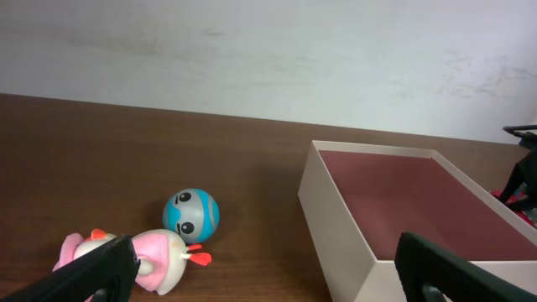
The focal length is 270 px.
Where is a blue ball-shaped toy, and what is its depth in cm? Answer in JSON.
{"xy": [190, 216], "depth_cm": 27.0}
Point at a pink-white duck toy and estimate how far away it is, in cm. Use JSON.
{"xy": [161, 248], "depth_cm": 23.4}
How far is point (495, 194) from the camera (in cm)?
43.9
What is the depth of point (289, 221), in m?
0.358
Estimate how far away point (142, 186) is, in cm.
37.1
